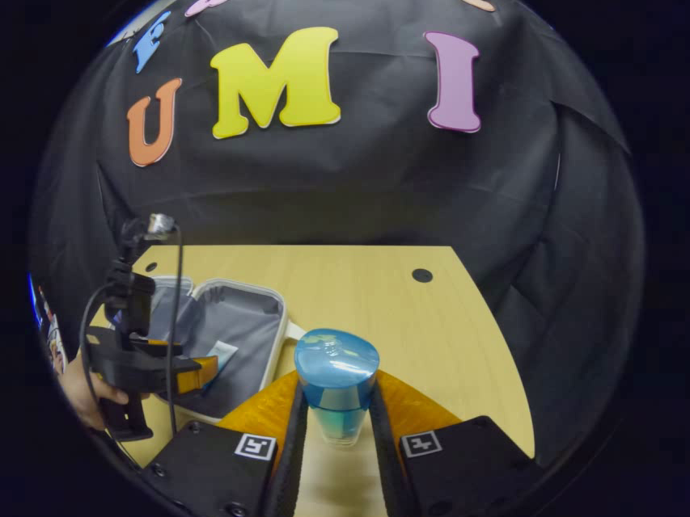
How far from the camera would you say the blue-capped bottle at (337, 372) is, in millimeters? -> 93
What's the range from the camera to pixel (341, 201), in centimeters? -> 68.6
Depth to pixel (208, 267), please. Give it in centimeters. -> 64.5
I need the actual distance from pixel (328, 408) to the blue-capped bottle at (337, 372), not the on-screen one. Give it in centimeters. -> 3.0
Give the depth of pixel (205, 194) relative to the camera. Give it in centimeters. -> 66.6
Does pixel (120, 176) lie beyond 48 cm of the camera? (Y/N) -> Y
